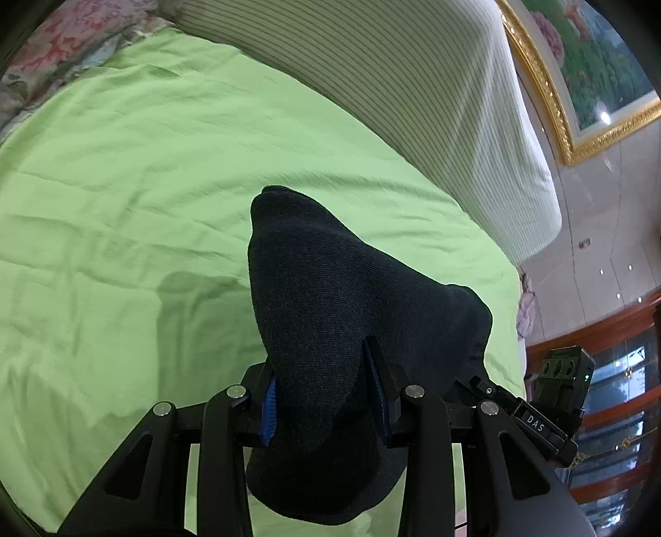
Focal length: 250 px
Operator: depth from camera for the spot at pixel [377, 299]
Answer in inches.
Robot: 5.4
Operator: At which pixel can you see the striped headboard, and how far away, in inches? Answer skip if you can't see it.
Robot: [434, 95], 14.0 inches
Operator: How far off is the bed sheet at pixel [124, 207] from whoever took this picture (inches)? Answer skip if you can't see it.
Robot: 7.0
